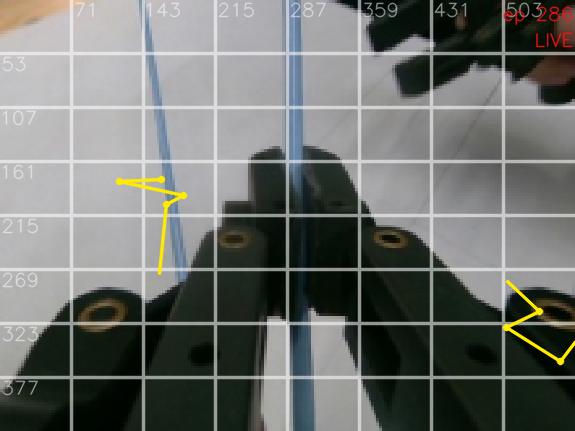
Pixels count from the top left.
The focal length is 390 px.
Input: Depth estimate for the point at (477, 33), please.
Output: 22.0 cm
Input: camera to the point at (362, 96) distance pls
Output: 35.9 cm
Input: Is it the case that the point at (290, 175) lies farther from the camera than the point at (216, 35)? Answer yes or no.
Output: no
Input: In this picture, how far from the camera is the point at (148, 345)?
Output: 6.4 cm
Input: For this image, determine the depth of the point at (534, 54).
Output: 22.0 cm
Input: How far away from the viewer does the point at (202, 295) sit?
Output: 6.3 cm
